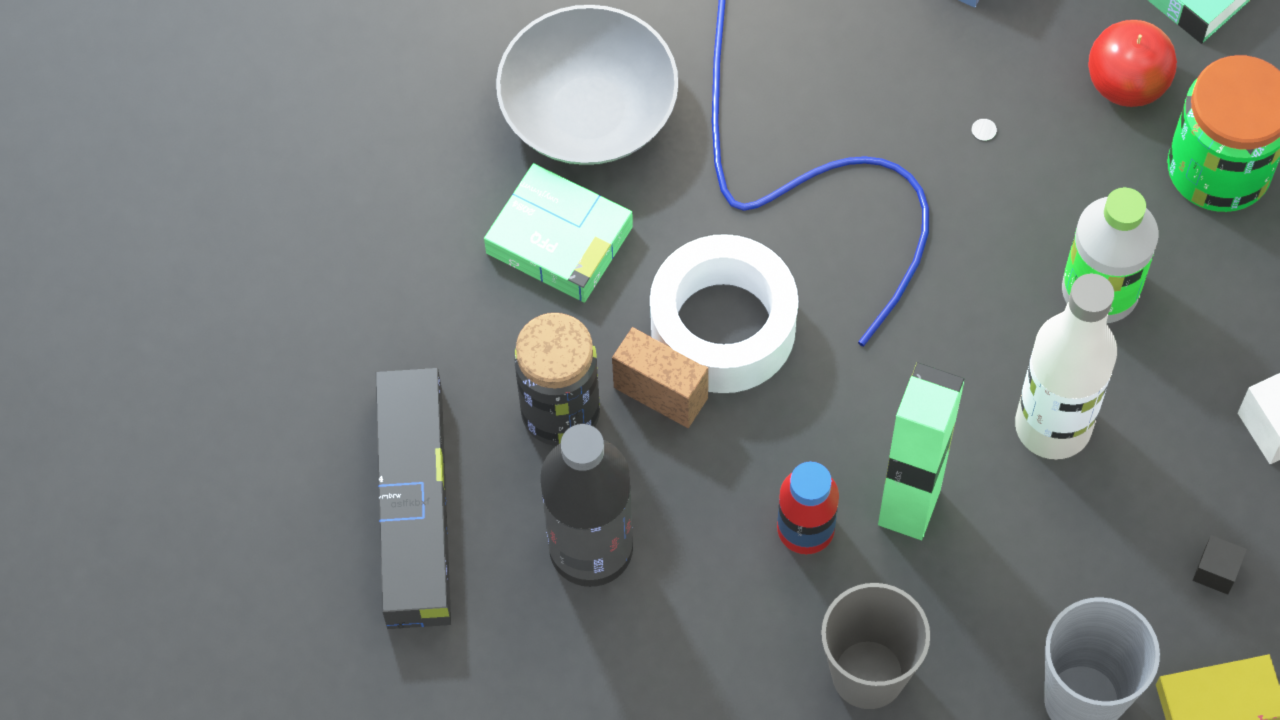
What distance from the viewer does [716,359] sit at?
216.8 centimetres

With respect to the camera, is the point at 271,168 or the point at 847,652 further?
the point at 271,168

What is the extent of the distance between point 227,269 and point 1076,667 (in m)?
0.739

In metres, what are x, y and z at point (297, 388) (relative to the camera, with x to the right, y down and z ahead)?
(-0.269, 0.022, 2.216)

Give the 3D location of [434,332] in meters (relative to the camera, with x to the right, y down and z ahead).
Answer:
(-0.163, -0.022, 2.235)

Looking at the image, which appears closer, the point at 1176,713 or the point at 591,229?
the point at 1176,713

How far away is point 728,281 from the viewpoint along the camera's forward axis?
2.244m

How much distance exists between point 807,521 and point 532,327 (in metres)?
0.250

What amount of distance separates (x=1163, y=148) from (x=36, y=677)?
3.237 feet

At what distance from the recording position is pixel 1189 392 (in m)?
2.203

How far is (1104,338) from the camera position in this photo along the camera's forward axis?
6.672ft

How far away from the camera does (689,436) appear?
7.198 feet

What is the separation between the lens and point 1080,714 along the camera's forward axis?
202.1 cm

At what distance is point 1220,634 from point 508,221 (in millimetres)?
639

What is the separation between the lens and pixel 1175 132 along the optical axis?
2.253 metres

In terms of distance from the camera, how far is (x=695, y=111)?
2316 mm

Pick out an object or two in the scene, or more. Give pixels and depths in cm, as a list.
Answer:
- box (558, 232): 224.0 cm

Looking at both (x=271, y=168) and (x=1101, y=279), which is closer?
(x=1101, y=279)
